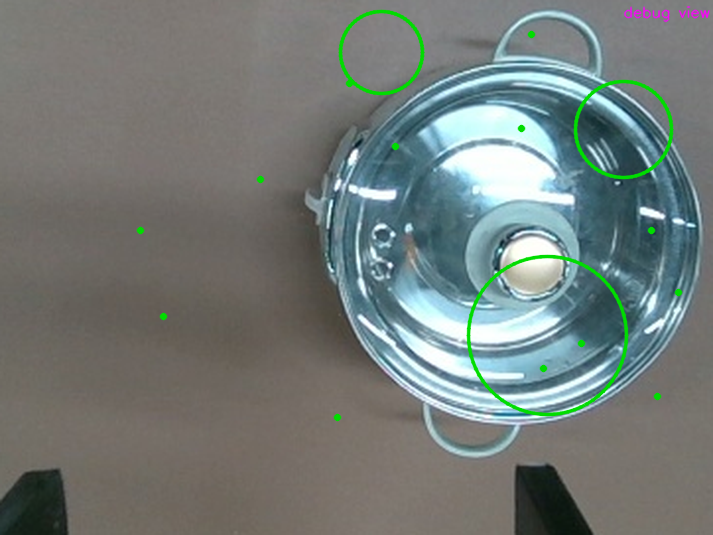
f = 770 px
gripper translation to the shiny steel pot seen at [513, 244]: right: 11.5 cm; up: 0.2 cm; forward: 28.9 cm
